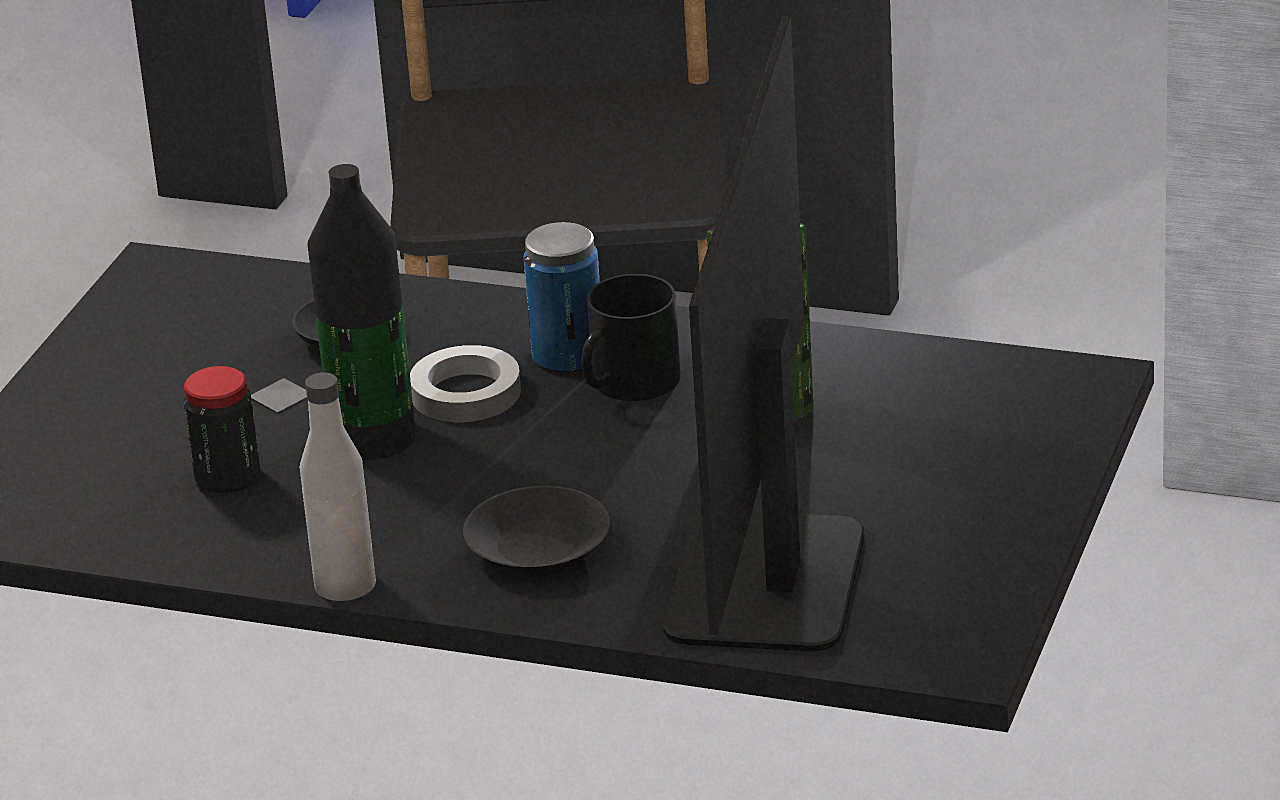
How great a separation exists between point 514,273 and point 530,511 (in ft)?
6.688

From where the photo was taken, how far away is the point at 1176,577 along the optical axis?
17.068 feet

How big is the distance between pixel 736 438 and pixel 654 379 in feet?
1.769

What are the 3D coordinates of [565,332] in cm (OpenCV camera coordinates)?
(-7.8, -7.0, 417.7)

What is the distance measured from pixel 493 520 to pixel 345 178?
0.367 m

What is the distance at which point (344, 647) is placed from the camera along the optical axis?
517.9 centimetres

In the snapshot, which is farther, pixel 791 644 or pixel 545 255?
pixel 545 255

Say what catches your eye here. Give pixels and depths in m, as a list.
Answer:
- bottle [362, 318]: 3.999 m
- monitor [756, 414]: 3.726 m

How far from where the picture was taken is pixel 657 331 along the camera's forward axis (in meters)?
4.119

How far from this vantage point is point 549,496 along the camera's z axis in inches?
156.47

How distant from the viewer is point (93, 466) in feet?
13.476

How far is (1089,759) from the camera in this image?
4882 millimetres

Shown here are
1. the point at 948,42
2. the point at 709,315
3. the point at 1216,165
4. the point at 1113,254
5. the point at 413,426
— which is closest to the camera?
the point at 709,315

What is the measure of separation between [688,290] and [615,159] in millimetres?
630

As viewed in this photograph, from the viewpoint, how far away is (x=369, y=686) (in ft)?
16.739

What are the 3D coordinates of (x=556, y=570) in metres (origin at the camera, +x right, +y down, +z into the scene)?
(-0.081, 0.166, 3.894)

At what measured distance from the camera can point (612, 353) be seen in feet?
13.549

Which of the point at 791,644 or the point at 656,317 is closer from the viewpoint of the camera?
the point at 791,644
